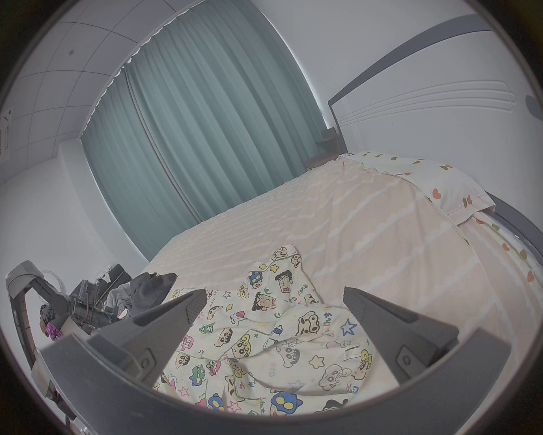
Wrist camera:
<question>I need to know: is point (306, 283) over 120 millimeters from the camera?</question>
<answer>Yep.</answer>
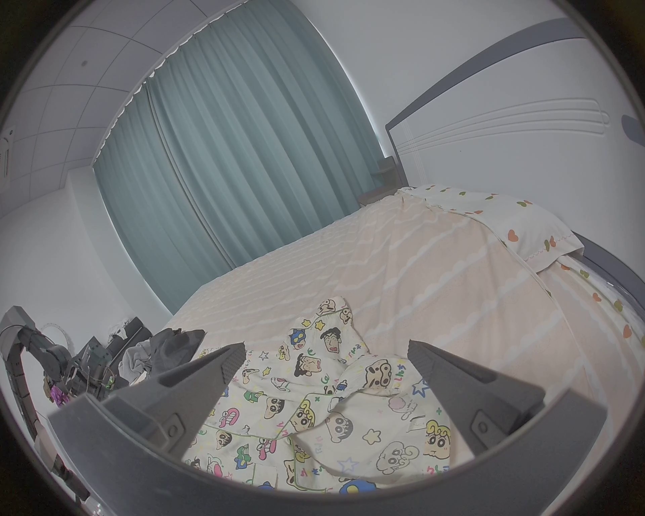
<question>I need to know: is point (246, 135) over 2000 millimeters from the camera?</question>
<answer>Nope.</answer>
